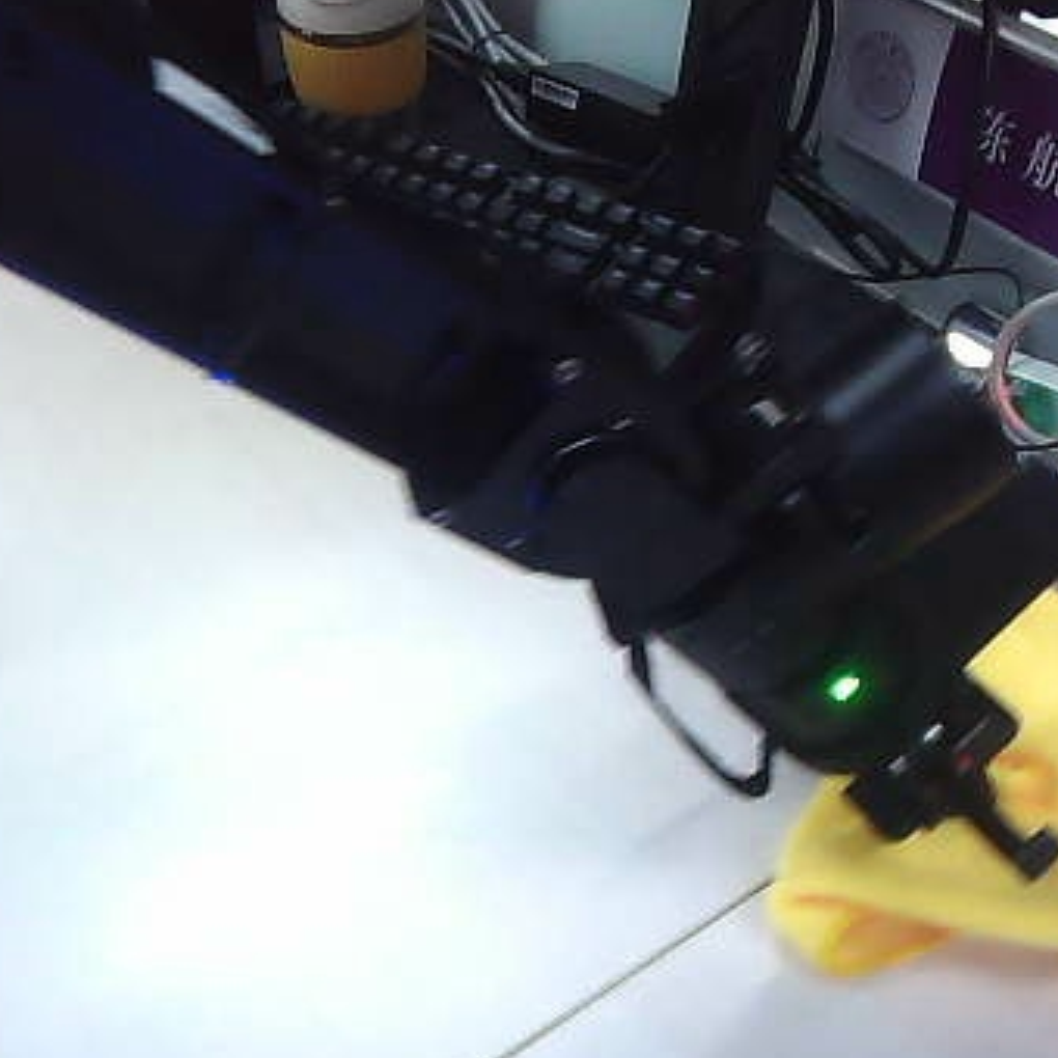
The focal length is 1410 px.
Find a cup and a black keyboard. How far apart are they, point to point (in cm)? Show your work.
Cup: at (353, 10), depth ~ 79.5 cm
Black keyboard: at (595, 244), depth ~ 72.9 cm
Gap across the image ~ 20.0 cm
Depth gap = 79.5 - 72.9 = 6.6 cm
Total distance = sqrt(gap across the image**2 + depth gap**2) = sqrt(20.0**2 + 6.6**2) = 21.1 cm
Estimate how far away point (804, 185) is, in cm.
75.7
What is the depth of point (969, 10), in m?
0.67
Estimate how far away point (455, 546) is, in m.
0.64
